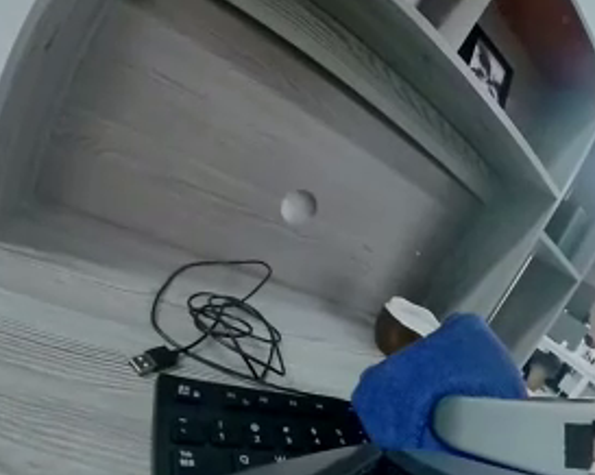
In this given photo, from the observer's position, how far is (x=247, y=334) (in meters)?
0.257

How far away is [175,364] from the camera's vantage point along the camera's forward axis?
0.224m

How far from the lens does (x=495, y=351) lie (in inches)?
6.01

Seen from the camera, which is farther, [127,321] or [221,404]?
[127,321]

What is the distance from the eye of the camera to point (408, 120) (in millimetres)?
437

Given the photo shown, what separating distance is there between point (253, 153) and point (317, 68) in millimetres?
132

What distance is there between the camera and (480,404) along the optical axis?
11.8 centimetres

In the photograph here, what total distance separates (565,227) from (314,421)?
2.115 feet

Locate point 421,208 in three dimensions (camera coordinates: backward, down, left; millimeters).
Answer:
(-517, -53, -203)

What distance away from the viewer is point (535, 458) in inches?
3.63

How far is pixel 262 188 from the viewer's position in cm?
43.9

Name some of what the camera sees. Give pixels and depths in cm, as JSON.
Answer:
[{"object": "blue cloth", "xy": [428, 375], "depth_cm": 15.1}, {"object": "keyboard", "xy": [238, 432], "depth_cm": 15.4}]

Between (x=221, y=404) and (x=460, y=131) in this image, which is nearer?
(x=221, y=404)

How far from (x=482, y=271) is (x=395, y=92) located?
32.0 centimetres

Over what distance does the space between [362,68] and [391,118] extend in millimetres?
78

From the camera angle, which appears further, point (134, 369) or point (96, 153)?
point (96, 153)

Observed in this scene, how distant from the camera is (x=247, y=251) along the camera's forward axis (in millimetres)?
460

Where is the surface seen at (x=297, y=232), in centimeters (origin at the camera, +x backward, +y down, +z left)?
(-47.4, -0.8, 0.0)
